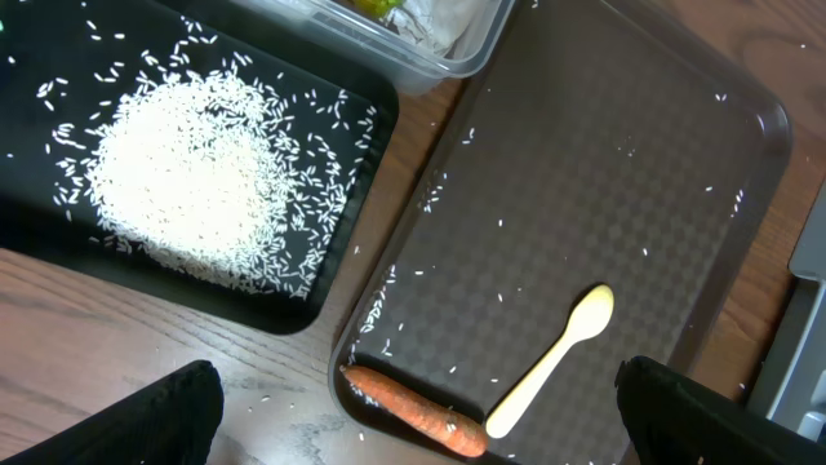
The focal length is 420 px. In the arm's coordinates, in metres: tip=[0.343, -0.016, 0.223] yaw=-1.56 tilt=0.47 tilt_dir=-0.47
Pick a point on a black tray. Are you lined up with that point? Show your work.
Black tray: pixel (44, 38)
Going straight down, the gripper lands at: (344, 264)
Gap right in the image ≈ -0.193 m
Gap up in the image ≈ 0.151 m
Image right, in the arm's axes = (cos(yaw), sin(yaw)) = (cos(-1.56), sin(-1.56)) = (0.011, -1.000)
Image up, in the arm's axes = (-sin(yaw), cos(yaw)) = (1.000, 0.011)
Move = gap right · image right + gap up · image up = -0.193 · (0.011, -1.000) + 0.151 · (1.000, 0.011) = (0.149, 0.195) m
Goal = tip + move = (0.343, -0.016) + (0.149, 0.195) = (0.492, 0.179) m
Distance to move = √(0.149² + 0.195²) = 0.245 m
Lined up (within 0.02 m)? 0.245 ≥ 0.02, so no
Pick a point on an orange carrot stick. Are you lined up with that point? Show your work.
Orange carrot stick: pixel (445, 425)
Going straight down, the gripper lands at: (344, 264)
Gap right in the image ≈ 0.077 m
Gap up in the image ≈ -0.125 m
Image right, in the arm's axes = (cos(yaw), sin(yaw)) = (cos(-1.56), sin(-1.56)) = (0.011, -1.000)
Image up, in the arm's axes = (-sin(yaw), cos(yaw)) = (1.000, 0.011)
Move = gap right · image right + gap up · image up = 0.077 · (0.011, -1.000) + (-0.125) · (1.000, 0.011) = (-0.124, -0.078) m
Goal = tip + move = (0.343, -0.016) + (-0.124, -0.078) = (0.219, -0.094) m
Distance to move = √((-0.124)² + (-0.078)²) = 0.146 m
Lined up (within 0.02 m)? 0.146 ≥ 0.02, so no
